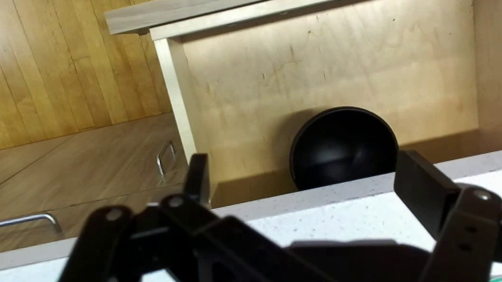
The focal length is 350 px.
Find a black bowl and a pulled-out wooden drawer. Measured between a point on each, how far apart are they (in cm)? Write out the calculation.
Black bowl: at (344, 144), depth ≈ 41.0 cm
Pulled-out wooden drawer: at (310, 73), depth ≈ 42.2 cm
Offset in the image plane ≈ 9.2 cm
Depth offset = 42.2 − 41.0 = 1.2 cm
Distance = √(offset in the image plane² + depth offset²) = √(9.2² + 1.2²) = 9.3 cm
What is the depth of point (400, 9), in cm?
40.1
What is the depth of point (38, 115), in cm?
116.4
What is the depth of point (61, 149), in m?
0.928
